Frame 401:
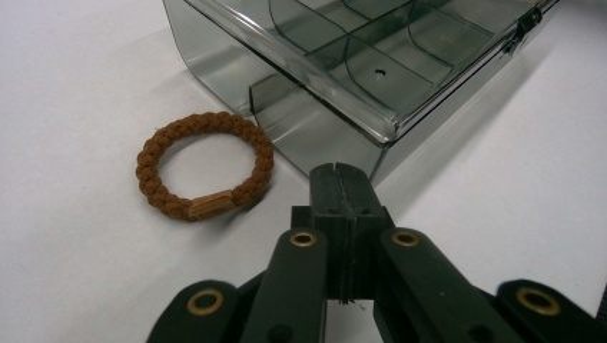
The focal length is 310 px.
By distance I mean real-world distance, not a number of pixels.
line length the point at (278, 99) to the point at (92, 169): 8.2 centimetres.
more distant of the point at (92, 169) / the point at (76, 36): The point at (76, 36).
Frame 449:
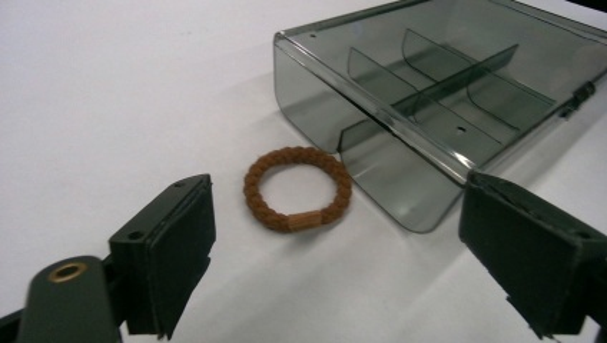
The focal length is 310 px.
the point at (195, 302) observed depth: 12.0 centimetres.
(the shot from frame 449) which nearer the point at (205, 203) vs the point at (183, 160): The point at (205, 203).
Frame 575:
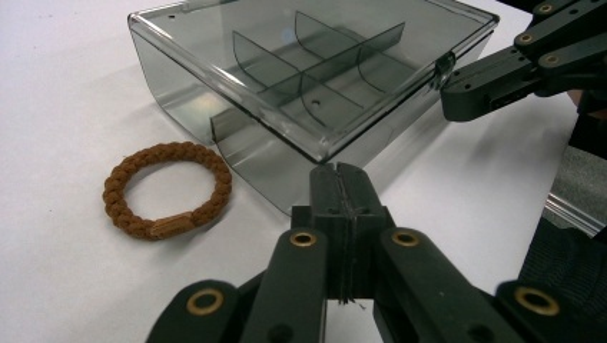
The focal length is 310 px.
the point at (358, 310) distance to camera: 11.7 centimetres.
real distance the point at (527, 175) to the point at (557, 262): 7.6 centimetres.
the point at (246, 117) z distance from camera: 12.0 centimetres.
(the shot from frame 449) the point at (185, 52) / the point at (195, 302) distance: 19.2 centimetres.
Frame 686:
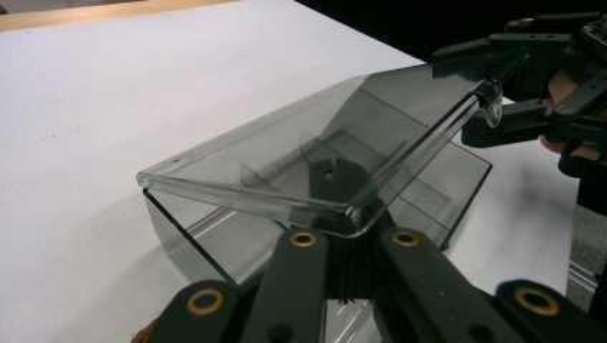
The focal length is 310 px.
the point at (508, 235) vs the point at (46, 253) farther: The point at (508, 235).
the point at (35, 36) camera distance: 30.3 centimetres.
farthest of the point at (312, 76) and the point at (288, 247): The point at (312, 76).
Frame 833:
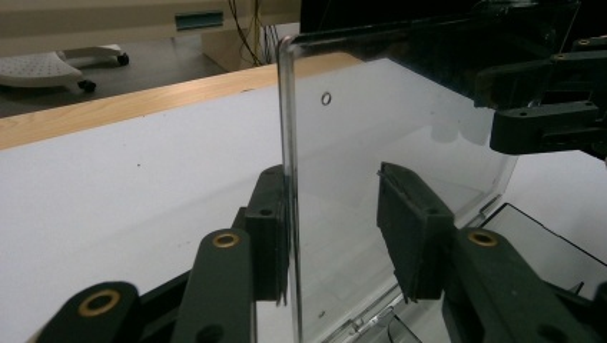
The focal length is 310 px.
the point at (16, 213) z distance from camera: 21.7 centimetres.
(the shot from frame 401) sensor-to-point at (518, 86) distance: 18.1 centimetres.
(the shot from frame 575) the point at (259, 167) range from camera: 13.7 centimetres.
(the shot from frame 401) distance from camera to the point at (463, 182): 13.8 centimetres.
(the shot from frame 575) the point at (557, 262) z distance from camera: 21.1 centimetres.
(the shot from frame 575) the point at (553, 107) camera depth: 23.8 centimetres.
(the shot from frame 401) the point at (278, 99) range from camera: 11.4 centimetres.
